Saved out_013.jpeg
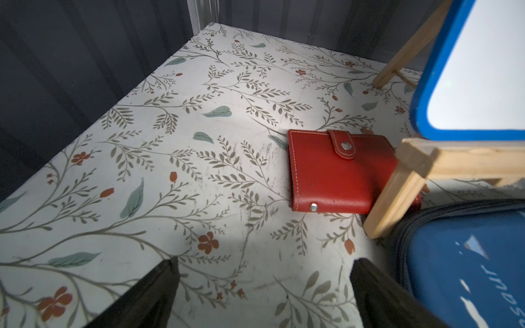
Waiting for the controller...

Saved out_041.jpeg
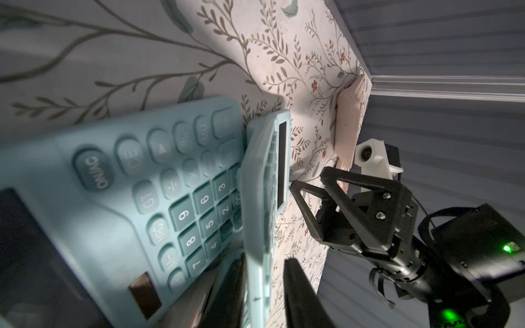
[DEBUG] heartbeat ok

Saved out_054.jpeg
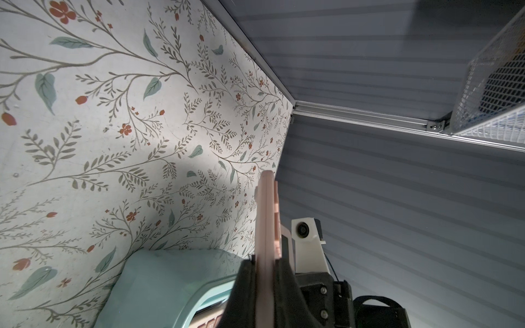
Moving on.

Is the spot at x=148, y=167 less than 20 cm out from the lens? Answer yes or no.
No.
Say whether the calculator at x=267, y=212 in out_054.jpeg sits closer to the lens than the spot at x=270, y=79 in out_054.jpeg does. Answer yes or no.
Yes.
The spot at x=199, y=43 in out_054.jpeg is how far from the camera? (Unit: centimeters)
The depth is 27.9 cm.
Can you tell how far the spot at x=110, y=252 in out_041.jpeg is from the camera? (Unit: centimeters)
Roughly 8.5 cm from the viewpoint.
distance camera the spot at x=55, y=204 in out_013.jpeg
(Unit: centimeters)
Approximately 14.0 cm.
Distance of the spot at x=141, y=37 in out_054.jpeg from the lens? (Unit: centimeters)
The camera is 21.4 cm from the spot at x=141, y=37 in out_054.jpeg.
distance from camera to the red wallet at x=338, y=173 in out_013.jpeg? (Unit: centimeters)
That's 15.6 cm.
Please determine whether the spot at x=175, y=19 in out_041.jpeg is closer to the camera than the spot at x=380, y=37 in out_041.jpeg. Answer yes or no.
Yes.
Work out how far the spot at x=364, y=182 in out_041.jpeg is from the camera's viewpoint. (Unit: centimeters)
It's roughly 18.5 cm from the lens.
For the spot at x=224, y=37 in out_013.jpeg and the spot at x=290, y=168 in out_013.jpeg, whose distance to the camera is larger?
The spot at x=224, y=37 in out_013.jpeg, I'd say.
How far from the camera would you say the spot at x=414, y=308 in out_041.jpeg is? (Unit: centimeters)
Estimated at 49.5 cm.
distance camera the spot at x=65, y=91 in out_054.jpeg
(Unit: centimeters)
About 17.3 cm.
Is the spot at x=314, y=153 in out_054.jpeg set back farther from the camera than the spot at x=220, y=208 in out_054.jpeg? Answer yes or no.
Yes.
